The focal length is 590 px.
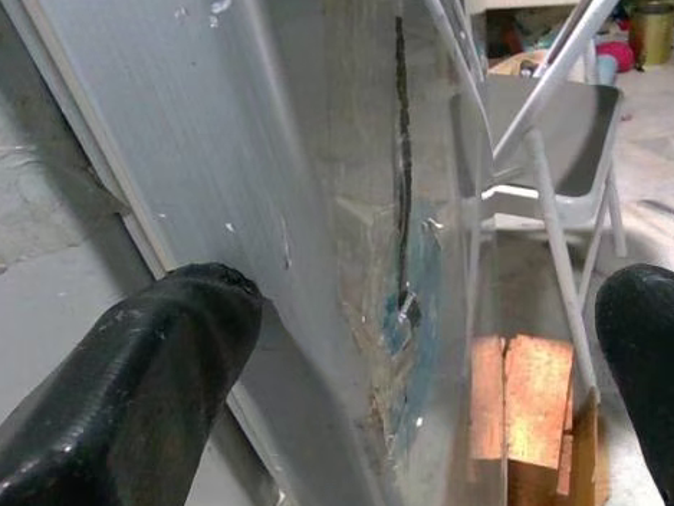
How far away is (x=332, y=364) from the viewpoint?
10.7 centimetres

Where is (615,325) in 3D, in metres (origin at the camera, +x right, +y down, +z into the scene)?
(0.047, 0.012, 0.095)

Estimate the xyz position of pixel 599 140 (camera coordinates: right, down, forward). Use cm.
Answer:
(39.8, -17.1, 86.3)

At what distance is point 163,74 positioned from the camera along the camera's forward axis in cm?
8.2

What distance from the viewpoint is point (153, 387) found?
0.070 meters

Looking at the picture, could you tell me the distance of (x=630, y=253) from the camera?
121.6 cm

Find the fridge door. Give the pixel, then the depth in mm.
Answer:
(311, 214), 93 mm

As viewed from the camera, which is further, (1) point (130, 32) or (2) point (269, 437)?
(2) point (269, 437)

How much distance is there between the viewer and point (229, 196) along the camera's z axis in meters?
0.091

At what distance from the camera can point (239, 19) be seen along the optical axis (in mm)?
76

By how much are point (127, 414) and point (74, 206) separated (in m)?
0.047

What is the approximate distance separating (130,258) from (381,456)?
0.216ft

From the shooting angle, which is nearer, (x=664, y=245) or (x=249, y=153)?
(x=249, y=153)

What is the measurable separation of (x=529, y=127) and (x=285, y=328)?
680mm

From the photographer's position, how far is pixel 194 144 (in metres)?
0.087

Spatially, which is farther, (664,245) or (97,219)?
(664,245)

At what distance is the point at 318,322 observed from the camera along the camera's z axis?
10.2 centimetres

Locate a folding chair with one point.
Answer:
[541, 141]

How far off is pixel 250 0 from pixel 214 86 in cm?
1.2
